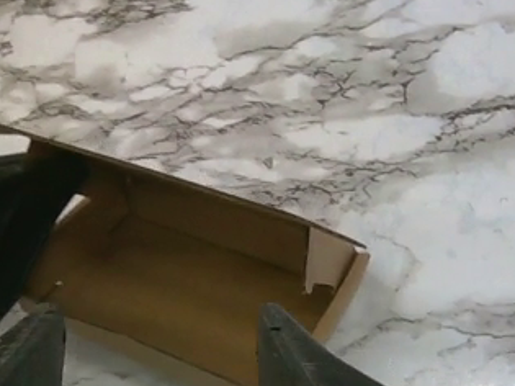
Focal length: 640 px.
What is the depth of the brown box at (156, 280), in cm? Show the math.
Real size ≈ 8.3 cm
Edges: (127, 353), (194, 186)
Apparent size = √((194 − 127)² + (353 − 186)²) = 180 px
Distance = focal length × real size ÷ apparent size = 640 × 8.3 ÷ 180 = 29.5 cm
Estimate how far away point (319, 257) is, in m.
0.28
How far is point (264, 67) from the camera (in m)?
0.35
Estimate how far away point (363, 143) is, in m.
0.32
